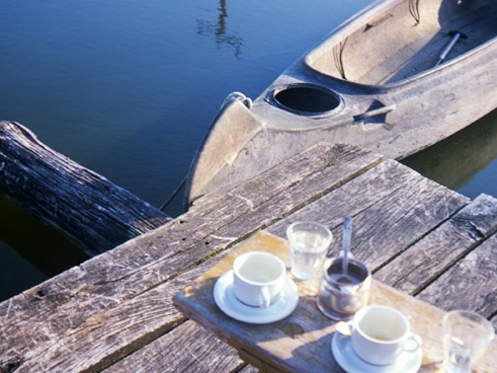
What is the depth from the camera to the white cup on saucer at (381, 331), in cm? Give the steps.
Edges: (350, 338), (419, 338)
Real size across the view ≈ 16.1 cm
Size in the image = 419 - 350 = 69 px
Focal length ≈ 590 px
Distance = focal length * real size / size in the image = 590 * 16.1 / 69 = 137.7 cm
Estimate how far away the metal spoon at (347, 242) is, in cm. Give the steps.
Edges: (347, 216), (346, 274)
Real size across the view ≈ 14.6 cm
Size in the image = sqrt((347 - 346)^2 + (274 - 216)^2) = 58 px
Distance = focal length * real size / size in the image = 590 * 14.6 / 58 = 148.5 cm
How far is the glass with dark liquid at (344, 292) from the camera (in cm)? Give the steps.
Edges: (340, 256), (340, 320)
Real size across the view ≈ 16.2 cm
Size in the image = 320 - 256 = 64 px
Distance = focal length * real size / size in the image = 590 * 16.2 / 64 = 149.3 cm
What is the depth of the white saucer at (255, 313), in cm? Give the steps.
Edges: (212, 294), (298, 303)
Real size across the view ≈ 21.7 cm
Size in the image = sqrt((298 - 212)^2 + (303 - 294)^2) = 86 px
Distance = focal length * real size / size in the image = 590 * 21.7 / 86 = 148.9 cm
